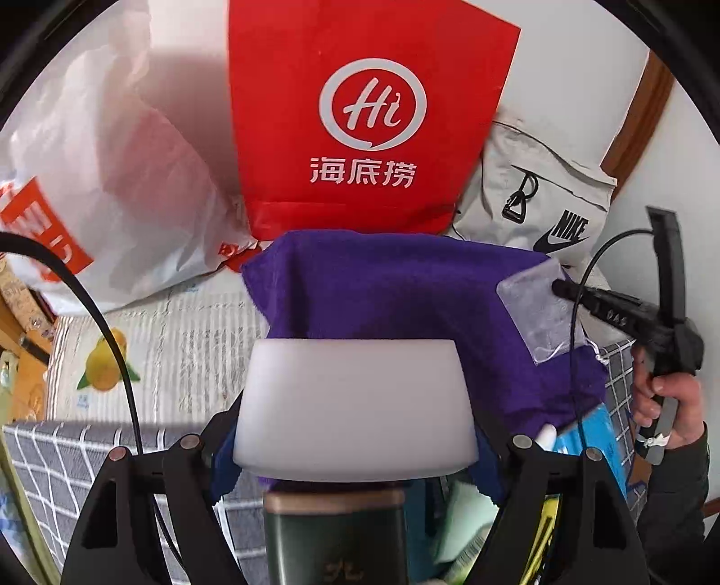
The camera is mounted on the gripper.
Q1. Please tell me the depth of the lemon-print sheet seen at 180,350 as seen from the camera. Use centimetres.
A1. About 21.0 centimetres

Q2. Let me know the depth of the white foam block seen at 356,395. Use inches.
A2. About 3.6 inches

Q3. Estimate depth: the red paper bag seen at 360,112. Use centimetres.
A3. About 17.6 centimetres

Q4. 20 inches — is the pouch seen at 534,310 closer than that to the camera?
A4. Yep

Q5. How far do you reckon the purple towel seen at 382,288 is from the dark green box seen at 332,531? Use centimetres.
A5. About 21.2 centimetres

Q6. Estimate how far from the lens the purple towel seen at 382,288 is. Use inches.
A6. About 10.6 inches

